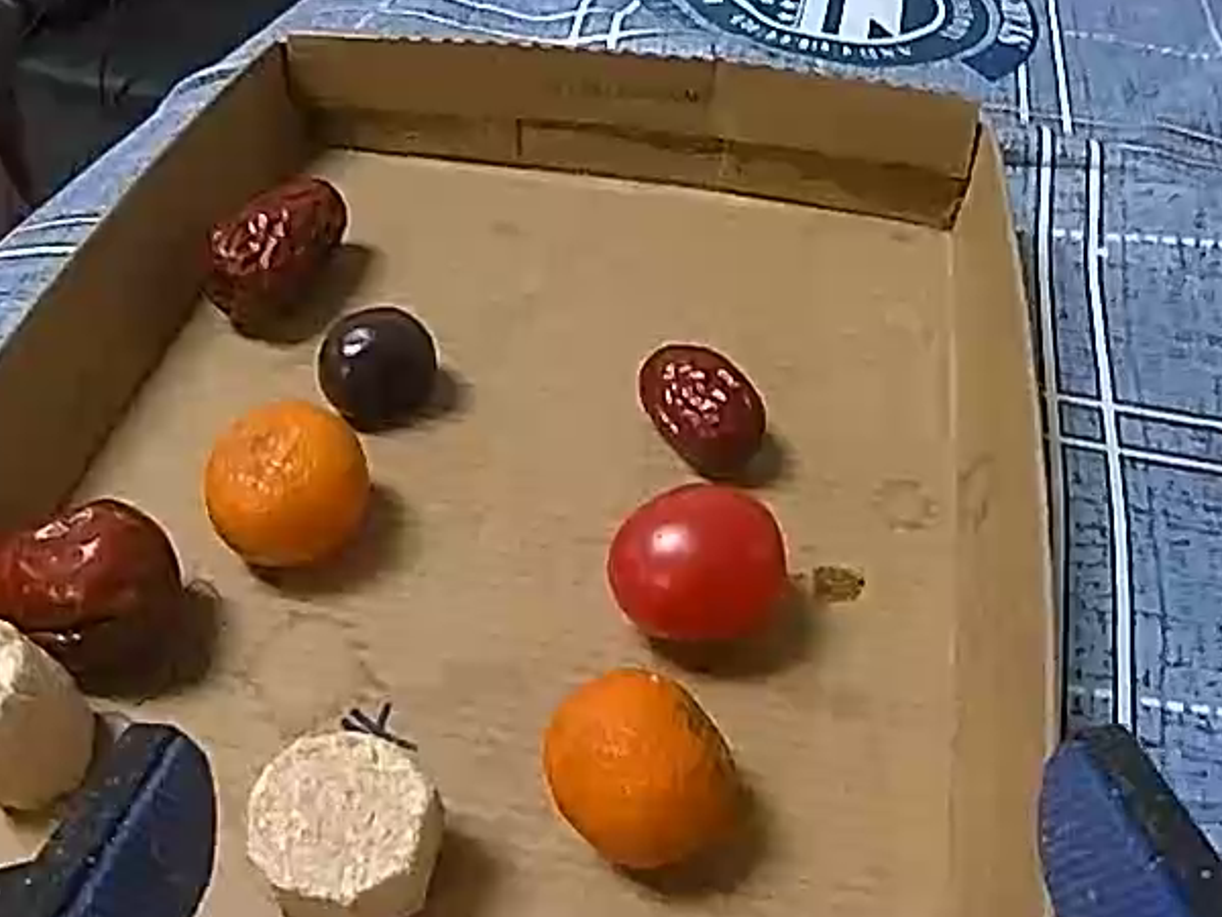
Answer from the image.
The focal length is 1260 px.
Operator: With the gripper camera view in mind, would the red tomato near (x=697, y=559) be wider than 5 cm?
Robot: No
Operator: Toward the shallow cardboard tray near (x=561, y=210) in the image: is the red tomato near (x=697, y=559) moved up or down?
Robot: Up
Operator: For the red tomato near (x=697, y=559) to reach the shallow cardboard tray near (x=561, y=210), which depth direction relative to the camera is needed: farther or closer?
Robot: Farther
